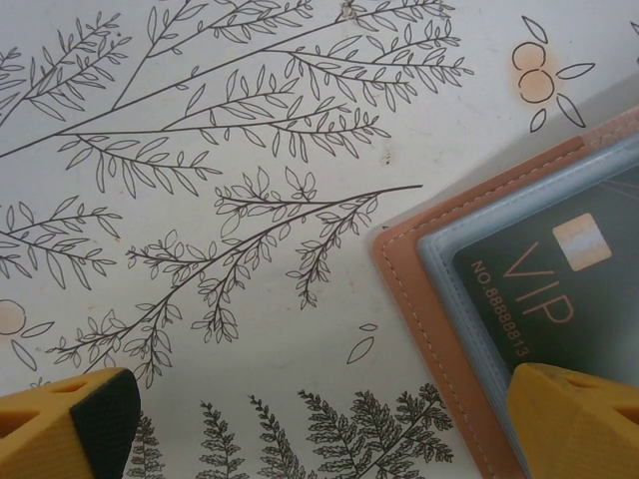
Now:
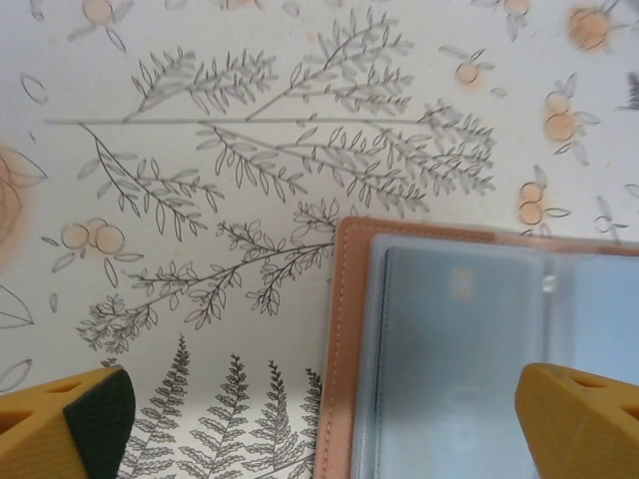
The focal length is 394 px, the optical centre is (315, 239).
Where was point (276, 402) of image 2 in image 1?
[275, 444]
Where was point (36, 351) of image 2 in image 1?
out of view
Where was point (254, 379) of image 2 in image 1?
[238, 425]
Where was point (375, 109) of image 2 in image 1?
[272, 27]
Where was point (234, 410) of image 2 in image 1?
[227, 468]
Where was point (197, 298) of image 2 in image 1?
[135, 351]
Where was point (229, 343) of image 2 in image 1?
[193, 391]
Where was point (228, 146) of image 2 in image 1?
[102, 151]
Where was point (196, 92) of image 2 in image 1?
[37, 97]
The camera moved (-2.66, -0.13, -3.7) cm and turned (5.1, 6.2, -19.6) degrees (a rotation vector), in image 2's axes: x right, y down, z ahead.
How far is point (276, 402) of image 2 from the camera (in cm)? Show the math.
Same point in image 1: (275, 444)
Lens distortion: small
With the camera's turn undone = (275, 444) rotated by (-5.1, -6.2, 19.6) degrees = (150, 461)
Shift in x = 150 - 276 = -126 px
Pixels from centre = 150 - 315 = -165 px
Depth = (focal length * move right - pixels from centre * move ahead) / shift = (394 * (-2.66) - (-165) * (-3.7)) / (-126) = (-1048.04 - 610.5) / (-126) = -1658.54 / (-126) = 13.2 cm
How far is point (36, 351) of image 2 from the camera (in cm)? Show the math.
Same point in image 1: out of view, so can't triangulate
Depth ≈ 12.2 cm
